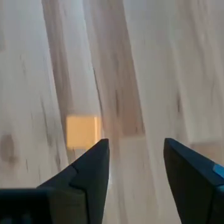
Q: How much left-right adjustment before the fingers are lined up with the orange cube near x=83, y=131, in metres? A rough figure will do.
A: 0.04 metres left
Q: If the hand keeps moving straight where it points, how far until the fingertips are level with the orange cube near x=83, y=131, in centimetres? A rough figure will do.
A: 7 centimetres
